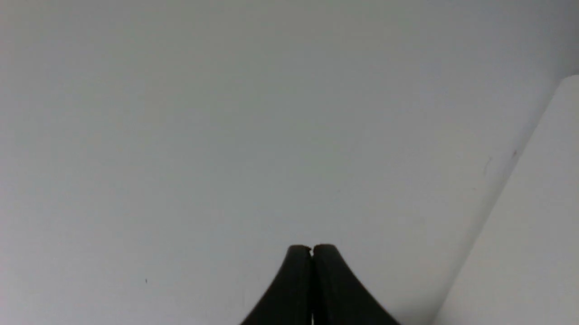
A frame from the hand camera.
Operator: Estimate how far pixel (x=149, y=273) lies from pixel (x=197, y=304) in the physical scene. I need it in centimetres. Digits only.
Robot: 7.4
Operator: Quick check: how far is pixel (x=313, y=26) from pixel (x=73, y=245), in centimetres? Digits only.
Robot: 38.7
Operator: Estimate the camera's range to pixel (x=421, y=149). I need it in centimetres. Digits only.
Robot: 54.6
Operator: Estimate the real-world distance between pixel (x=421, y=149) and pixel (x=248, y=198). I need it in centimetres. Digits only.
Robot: 23.8
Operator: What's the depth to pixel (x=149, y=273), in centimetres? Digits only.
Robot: 51.6
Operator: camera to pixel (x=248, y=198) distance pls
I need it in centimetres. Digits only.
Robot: 51.6
